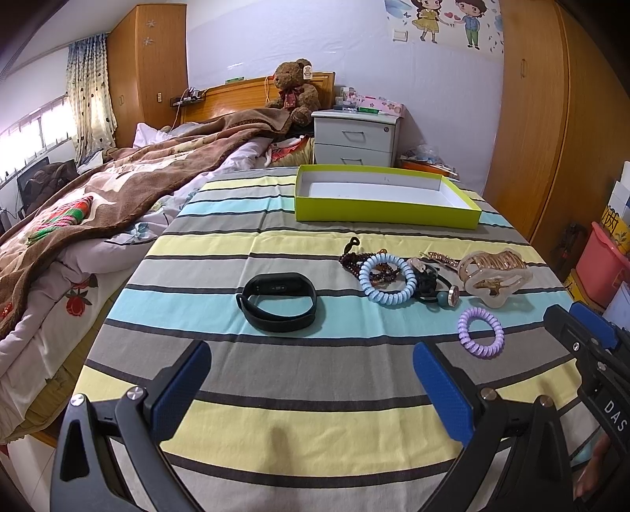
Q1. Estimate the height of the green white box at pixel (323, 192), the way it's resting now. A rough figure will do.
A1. 3 centimetres

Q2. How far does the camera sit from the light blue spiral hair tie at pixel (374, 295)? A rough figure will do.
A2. 20 centimetres

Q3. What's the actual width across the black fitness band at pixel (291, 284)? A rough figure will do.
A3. 7 centimetres

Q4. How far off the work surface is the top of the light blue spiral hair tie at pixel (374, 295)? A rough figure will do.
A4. 2 centimetres

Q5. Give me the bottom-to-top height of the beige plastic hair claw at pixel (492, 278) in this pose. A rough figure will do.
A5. 4 centimetres

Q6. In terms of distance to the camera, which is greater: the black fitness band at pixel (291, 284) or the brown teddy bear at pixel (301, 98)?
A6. the brown teddy bear

